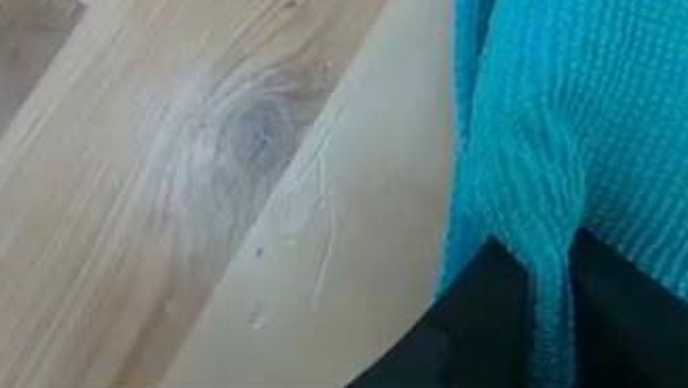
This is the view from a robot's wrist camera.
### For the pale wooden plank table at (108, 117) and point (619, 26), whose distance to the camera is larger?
pale wooden plank table at (108, 117)

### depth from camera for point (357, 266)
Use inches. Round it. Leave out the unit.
5

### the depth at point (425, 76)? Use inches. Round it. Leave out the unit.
5

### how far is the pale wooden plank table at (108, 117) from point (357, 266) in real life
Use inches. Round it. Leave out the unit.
2

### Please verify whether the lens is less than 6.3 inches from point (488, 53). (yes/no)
Yes

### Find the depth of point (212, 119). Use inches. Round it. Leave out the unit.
5

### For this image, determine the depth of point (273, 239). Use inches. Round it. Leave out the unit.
5

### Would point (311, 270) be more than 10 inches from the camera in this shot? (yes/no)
No

